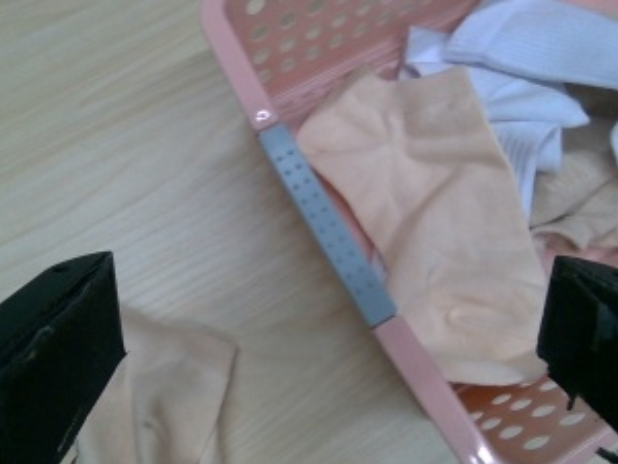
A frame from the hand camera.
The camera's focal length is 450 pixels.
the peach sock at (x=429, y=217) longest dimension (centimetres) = 17.1
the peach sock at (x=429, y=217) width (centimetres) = 7.1
